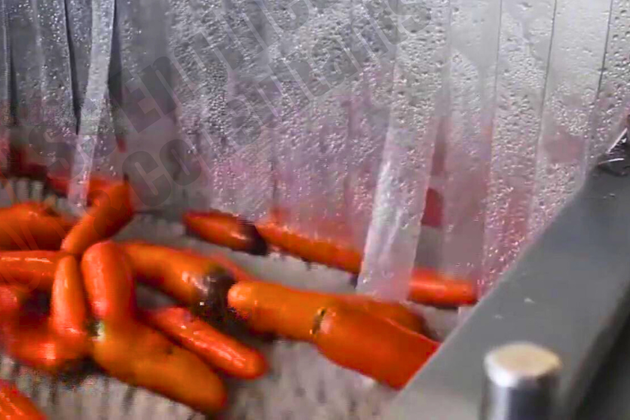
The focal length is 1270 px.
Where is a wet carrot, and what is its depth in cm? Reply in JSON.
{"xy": [304, 308], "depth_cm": 103.6}
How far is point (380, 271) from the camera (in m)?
1.079
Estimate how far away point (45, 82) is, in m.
1.302
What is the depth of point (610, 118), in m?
0.979
